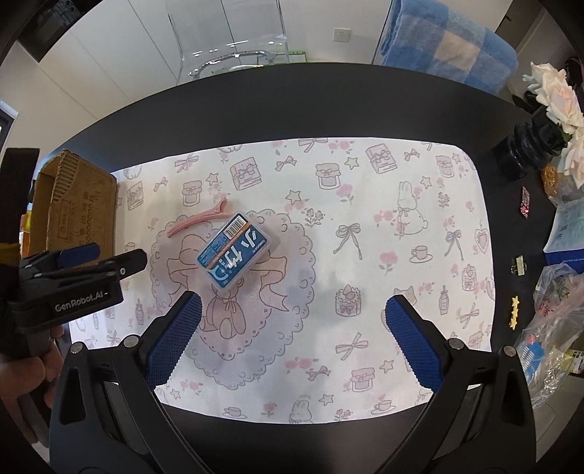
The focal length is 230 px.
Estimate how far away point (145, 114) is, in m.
0.325
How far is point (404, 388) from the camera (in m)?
0.222
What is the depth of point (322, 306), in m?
0.250
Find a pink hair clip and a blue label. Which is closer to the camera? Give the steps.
Pink hair clip: pixel (215, 213), depth ≈ 26.5 cm
Blue label: pixel (226, 255), depth ≈ 23.6 cm
Compare the depths: 23.6 < 26.5
Answer: blue label
